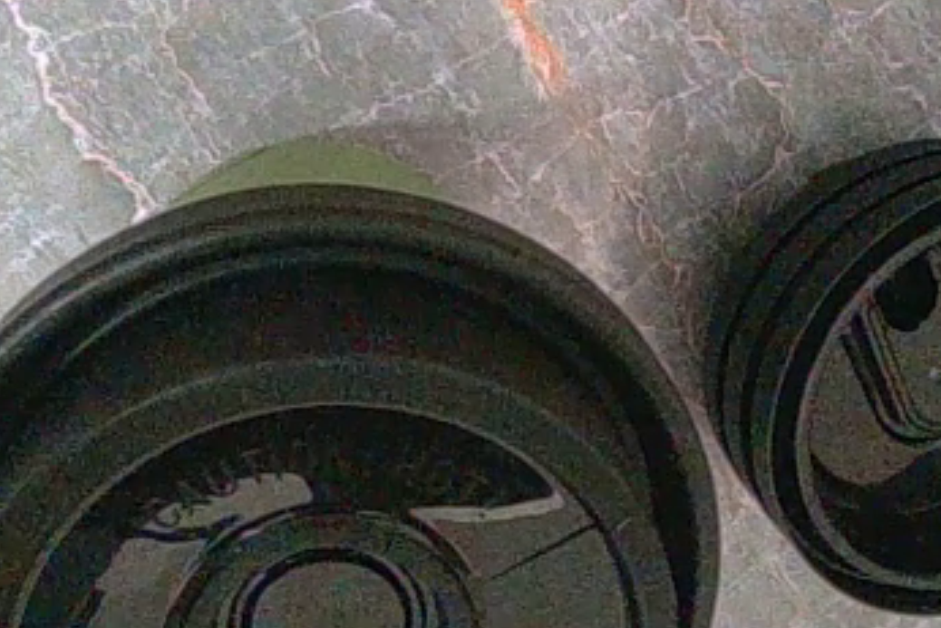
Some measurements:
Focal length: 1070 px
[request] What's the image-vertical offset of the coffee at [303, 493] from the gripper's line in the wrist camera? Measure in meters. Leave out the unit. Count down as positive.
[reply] -0.009
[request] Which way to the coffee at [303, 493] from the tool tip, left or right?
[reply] left
